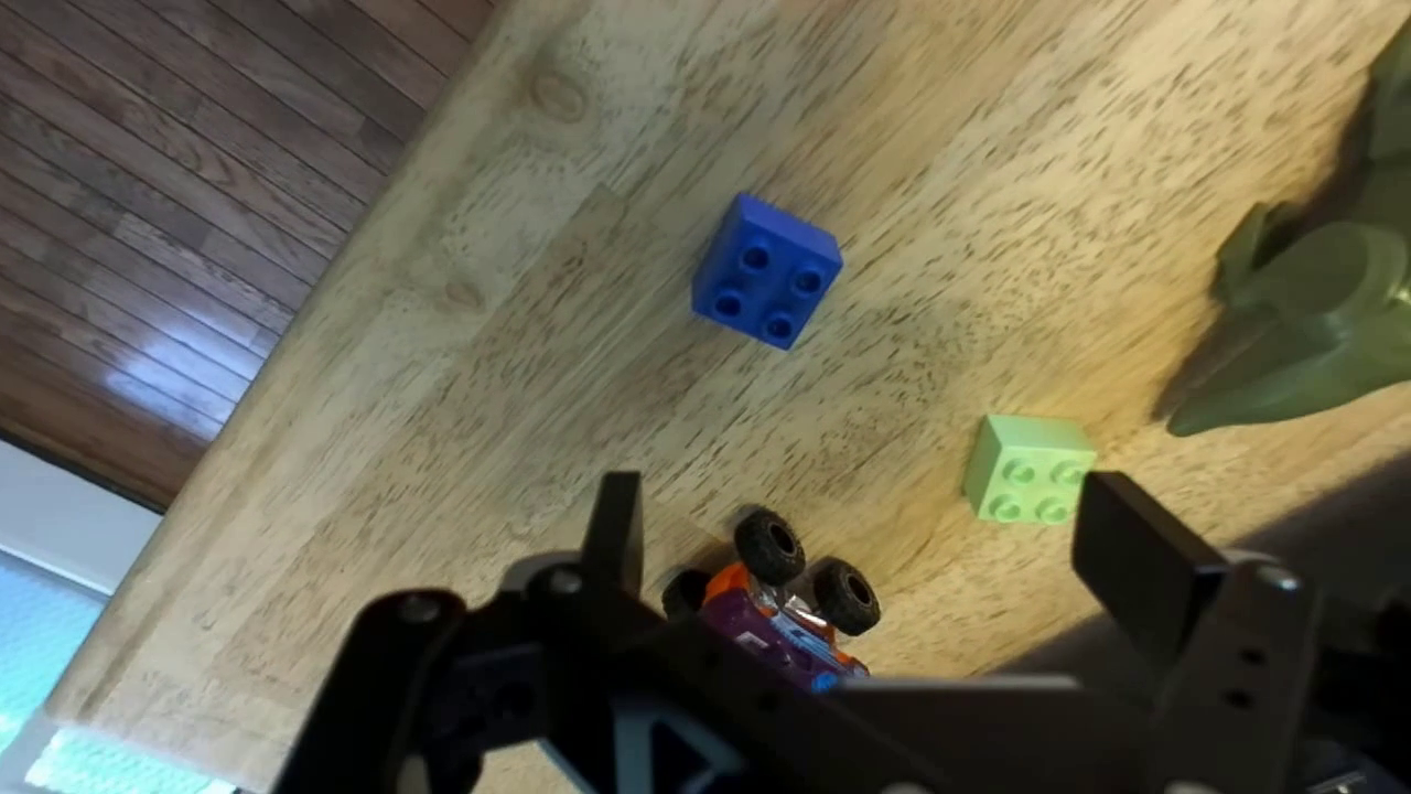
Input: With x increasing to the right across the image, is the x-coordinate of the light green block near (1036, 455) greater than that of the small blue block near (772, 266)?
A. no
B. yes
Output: B
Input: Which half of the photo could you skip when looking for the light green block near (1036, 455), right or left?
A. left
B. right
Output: A
